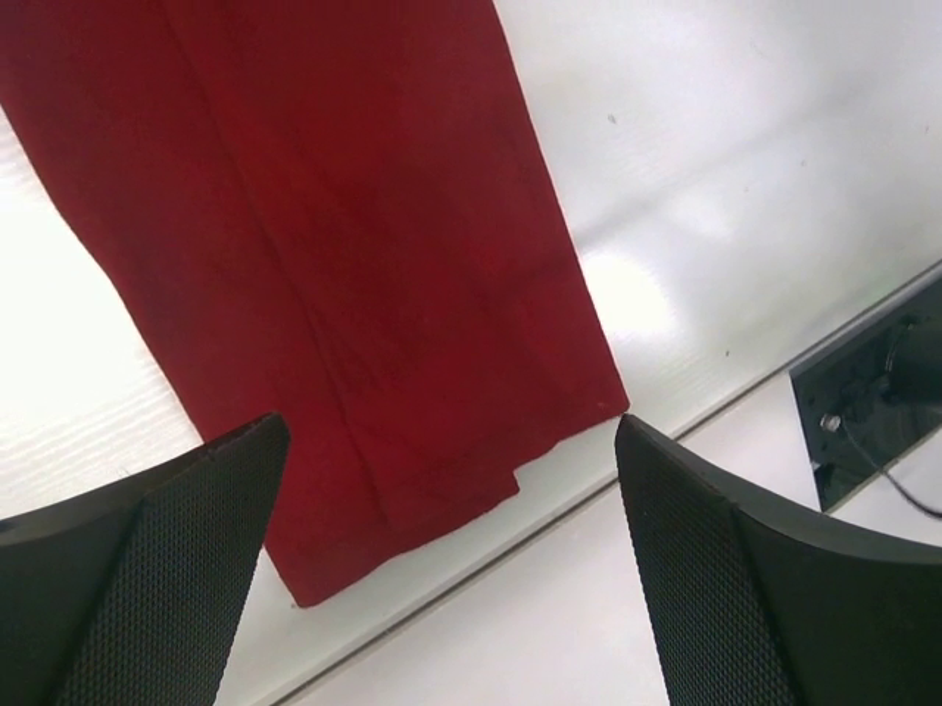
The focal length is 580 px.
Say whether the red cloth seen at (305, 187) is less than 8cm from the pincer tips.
No

